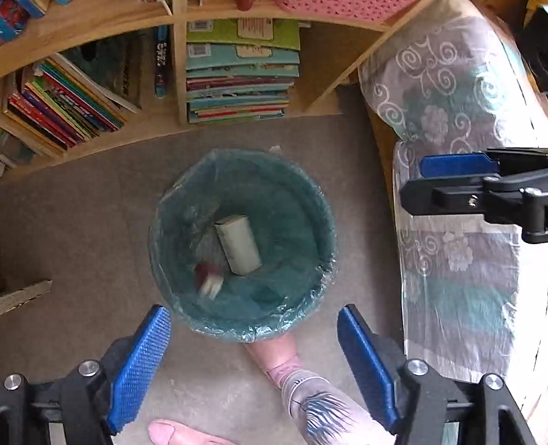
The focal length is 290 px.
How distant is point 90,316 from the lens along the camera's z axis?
20.02 inches

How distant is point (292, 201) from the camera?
0.442 meters

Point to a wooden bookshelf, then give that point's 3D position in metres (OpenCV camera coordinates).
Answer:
[178,12], at (-0.094, -0.224, 0.229)

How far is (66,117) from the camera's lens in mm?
395

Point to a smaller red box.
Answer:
(208, 279)

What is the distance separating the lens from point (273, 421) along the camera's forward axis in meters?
0.611

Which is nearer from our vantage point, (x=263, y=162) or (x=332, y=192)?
(x=263, y=162)

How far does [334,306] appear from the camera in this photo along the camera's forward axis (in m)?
0.678

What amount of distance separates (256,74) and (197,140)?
0.226 metres

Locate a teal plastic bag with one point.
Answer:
(323, 240)

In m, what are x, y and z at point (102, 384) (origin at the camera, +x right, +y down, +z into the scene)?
(-0.050, 0.047, 0.064)

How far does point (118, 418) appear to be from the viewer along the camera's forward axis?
5.8 centimetres

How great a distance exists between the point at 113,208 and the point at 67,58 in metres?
0.336

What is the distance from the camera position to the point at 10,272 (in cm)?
44.8

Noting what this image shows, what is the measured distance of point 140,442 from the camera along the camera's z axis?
50.7 centimetres

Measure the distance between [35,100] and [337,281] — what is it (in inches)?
28.77

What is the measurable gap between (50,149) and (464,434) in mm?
668

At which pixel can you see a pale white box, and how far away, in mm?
[238,243], 497 mm

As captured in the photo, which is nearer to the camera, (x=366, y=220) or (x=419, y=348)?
(x=419, y=348)

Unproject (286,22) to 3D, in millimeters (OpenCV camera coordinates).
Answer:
(28, -341, 401)

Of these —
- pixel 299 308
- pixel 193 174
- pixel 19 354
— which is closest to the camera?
pixel 193 174
